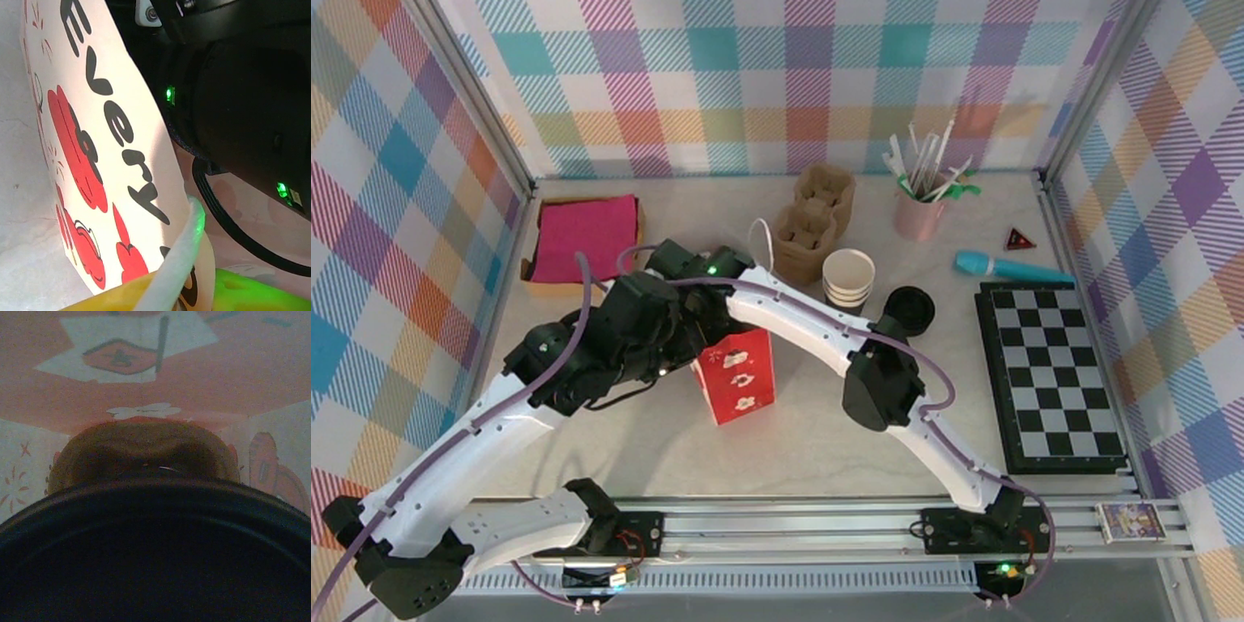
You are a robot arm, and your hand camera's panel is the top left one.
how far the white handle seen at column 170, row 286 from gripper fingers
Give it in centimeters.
Something like 2.7 cm.
